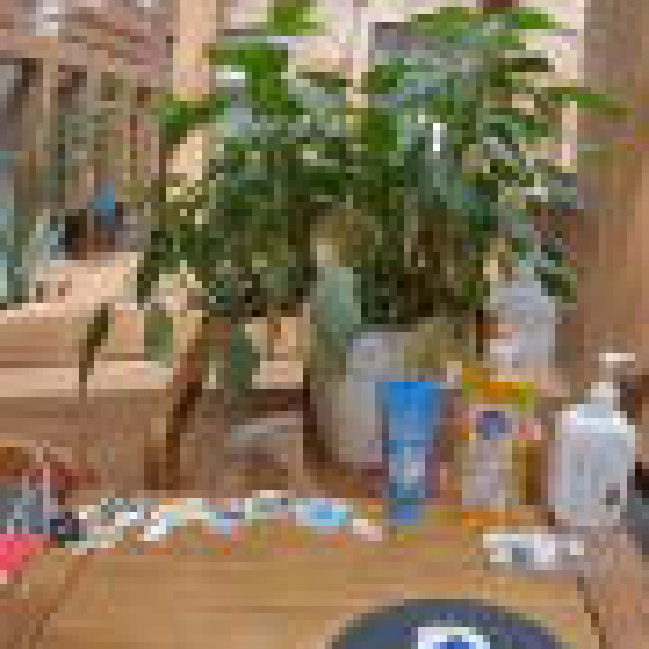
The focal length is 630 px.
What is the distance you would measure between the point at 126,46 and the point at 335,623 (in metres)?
7.759

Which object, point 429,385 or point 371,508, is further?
point 371,508

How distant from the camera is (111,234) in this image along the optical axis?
6812 mm

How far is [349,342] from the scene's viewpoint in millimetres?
908

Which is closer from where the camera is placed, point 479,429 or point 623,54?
point 479,429

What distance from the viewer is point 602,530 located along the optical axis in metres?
0.622

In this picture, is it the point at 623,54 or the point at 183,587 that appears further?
the point at 623,54

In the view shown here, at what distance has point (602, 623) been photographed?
1.556ft

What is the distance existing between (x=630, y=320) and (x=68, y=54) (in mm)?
6195

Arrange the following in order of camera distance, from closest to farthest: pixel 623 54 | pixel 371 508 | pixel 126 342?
1. pixel 371 508
2. pixel 623 54
3. pixel 126 342

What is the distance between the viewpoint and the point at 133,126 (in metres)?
7.262

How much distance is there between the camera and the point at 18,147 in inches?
220.99

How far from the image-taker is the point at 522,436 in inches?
24.23

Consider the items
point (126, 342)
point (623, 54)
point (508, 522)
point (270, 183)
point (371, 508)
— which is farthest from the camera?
point (126, 342)

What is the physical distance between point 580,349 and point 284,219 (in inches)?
41.28

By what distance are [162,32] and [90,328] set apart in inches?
308.57

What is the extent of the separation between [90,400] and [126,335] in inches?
24.27

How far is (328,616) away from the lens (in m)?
0.511

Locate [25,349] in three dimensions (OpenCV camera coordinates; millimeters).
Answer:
(-1203, 22, 2322)

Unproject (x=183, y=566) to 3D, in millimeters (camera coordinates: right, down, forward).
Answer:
(-149, 231, 593)

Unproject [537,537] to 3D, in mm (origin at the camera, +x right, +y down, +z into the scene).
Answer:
(220, 218, 602)

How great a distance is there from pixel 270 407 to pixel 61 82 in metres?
6.176

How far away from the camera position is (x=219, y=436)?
161.9cm
